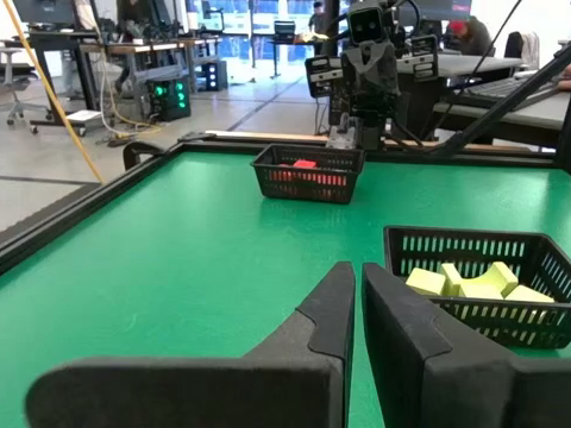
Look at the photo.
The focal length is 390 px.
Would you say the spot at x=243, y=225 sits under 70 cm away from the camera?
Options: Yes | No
Yes

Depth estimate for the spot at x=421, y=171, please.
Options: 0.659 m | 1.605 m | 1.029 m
0.659 m

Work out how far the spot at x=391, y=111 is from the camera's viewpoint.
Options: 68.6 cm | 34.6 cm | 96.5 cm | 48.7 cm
68.6 cm

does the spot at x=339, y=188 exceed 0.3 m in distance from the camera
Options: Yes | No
Yes

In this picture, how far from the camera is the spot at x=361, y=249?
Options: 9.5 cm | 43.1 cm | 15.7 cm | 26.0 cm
43.1 cm

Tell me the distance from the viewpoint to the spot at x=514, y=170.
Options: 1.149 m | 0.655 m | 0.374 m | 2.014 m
0.655 m

